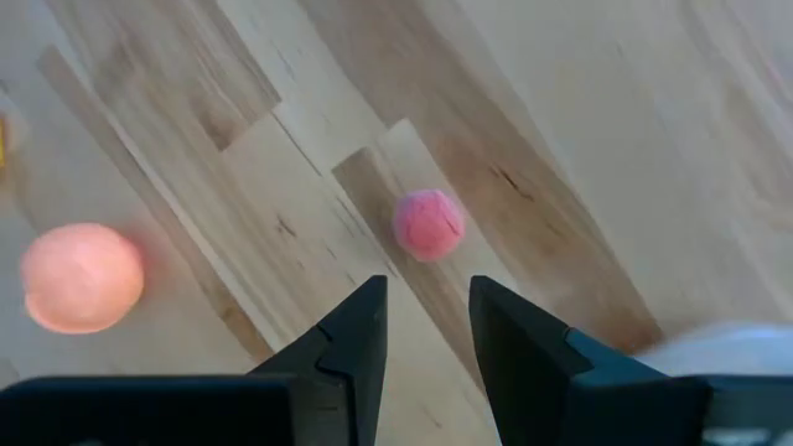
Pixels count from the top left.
How far must you still advance to be level with the small pink ball located at x=426, y=223? Measure in centimetres. -> The small pink ball located at x=426, y=223: 6.7 cm.
